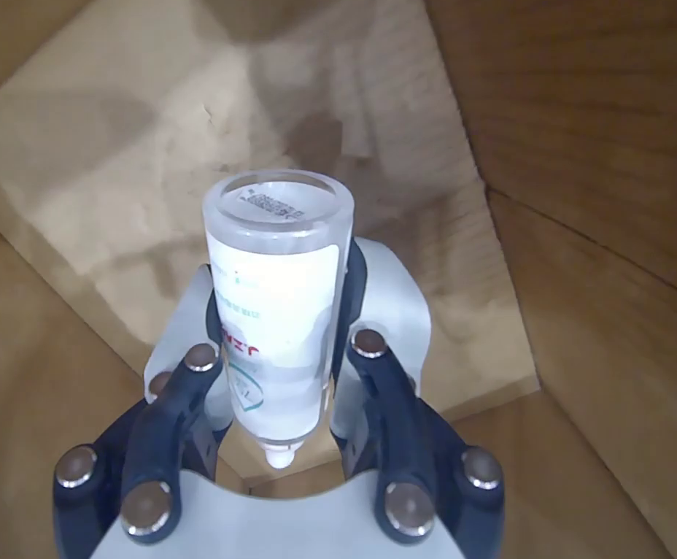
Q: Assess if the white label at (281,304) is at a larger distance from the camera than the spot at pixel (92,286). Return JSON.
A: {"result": false}
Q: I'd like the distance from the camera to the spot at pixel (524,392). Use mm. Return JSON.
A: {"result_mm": 250}
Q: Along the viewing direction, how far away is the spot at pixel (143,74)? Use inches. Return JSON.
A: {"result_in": 5.2}
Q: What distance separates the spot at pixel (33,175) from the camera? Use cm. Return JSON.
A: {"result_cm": 14.7}
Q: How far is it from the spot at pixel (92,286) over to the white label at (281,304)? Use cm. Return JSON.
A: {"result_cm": 14.8}
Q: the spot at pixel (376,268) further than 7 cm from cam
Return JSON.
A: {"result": true}
